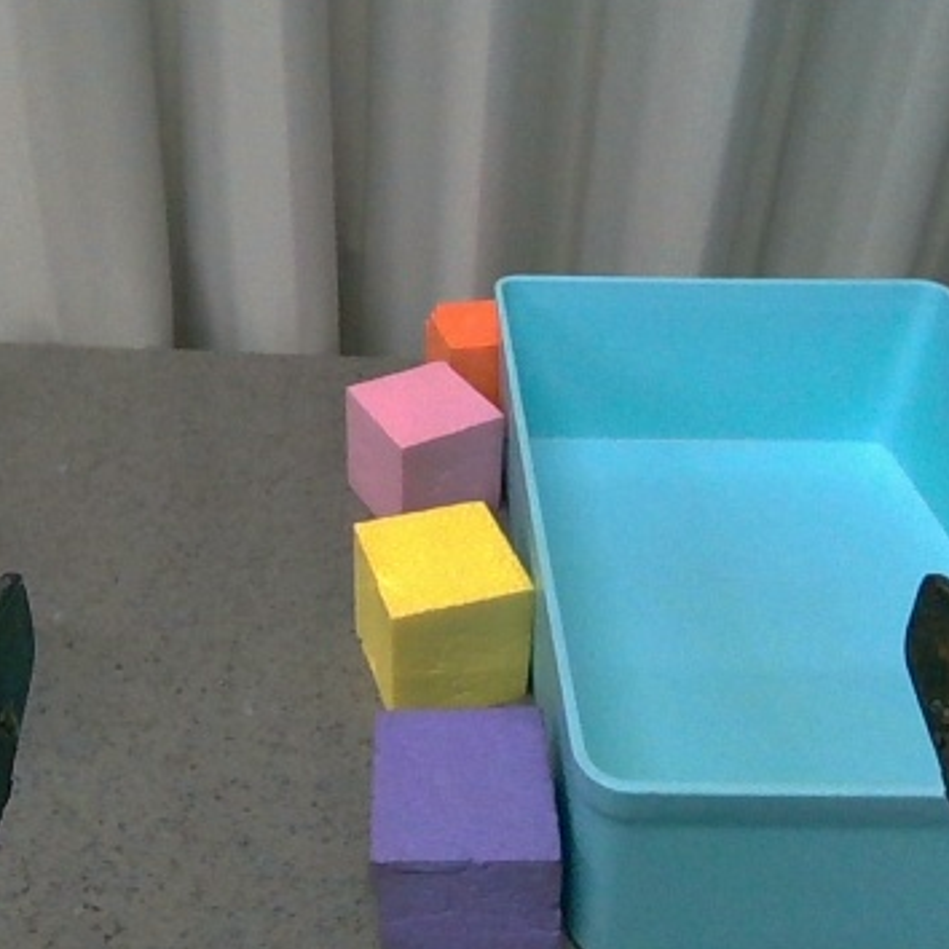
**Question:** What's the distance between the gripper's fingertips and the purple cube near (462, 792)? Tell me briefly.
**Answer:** 264 millimeters, roughly.

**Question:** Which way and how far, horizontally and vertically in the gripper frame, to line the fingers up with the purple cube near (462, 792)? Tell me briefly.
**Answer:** Shift 24 millimeters right and 217 millimeters down.

